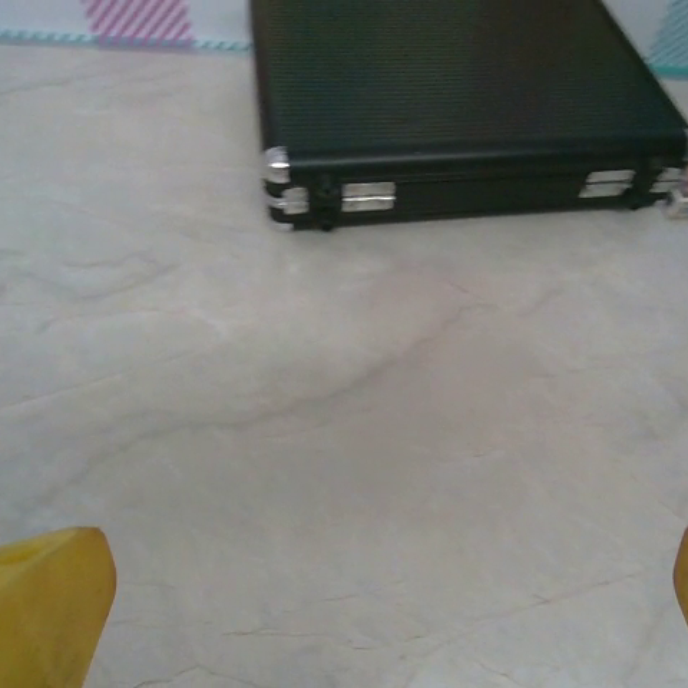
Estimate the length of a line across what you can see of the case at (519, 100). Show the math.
True span ≈ 28.5 cm
Edge pixels: (261, 116), (664, 92)
Span in the image = sqrt((664 - 261)^2 + (116 - 92)^2) = 404 px
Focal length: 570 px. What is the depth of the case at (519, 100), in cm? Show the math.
Depth = focal length * true span / span in the image = 570 * 28.5 / 404 = 40.2 cm
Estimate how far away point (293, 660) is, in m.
0.25
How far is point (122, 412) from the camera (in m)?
0.31
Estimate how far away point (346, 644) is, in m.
0.26
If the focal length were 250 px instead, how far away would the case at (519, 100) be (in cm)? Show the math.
Depth = focal length * true span / span in the image = 250 * 28.5 / 404 = 17.6 cm
